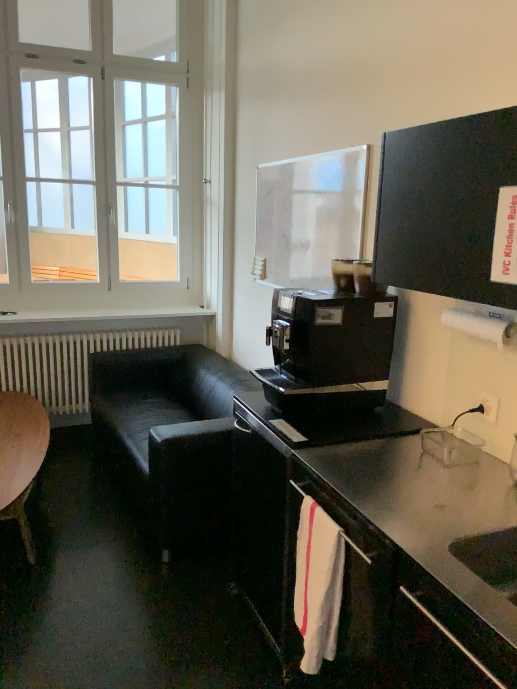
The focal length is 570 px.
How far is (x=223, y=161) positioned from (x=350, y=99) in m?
1.62

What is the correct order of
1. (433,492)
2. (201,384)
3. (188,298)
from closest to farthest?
1. (433,492)
2. (201,384)
3. (188,298)

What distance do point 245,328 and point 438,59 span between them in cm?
225

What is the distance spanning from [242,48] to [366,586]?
3.30 metres

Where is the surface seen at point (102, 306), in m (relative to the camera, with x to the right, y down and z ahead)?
(-1.17, -0.23, 4.30)

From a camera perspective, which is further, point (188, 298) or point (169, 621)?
point (188, 298)

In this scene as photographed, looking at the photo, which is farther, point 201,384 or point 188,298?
point 188,298

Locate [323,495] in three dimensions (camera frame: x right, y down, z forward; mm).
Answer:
(181, 437, 1567)

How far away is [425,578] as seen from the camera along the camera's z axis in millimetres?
1235

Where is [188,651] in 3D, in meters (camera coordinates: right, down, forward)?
(-0.26, 1.19, 2.15)

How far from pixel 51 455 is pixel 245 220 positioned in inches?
79.5

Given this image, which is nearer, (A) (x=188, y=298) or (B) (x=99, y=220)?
(B) (x=99, y=220)

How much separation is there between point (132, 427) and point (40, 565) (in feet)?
2.88

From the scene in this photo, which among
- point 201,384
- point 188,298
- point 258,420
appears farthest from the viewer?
point 188,298

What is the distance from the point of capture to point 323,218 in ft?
8.87

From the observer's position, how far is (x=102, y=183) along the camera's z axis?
13.6 feet

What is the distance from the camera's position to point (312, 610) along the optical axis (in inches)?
65.0

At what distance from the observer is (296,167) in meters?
2.98

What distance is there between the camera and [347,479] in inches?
64.0

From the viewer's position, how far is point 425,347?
6.85 ft

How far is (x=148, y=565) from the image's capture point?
2.66m

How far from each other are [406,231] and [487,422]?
2.25ft

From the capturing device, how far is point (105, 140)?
409 cm
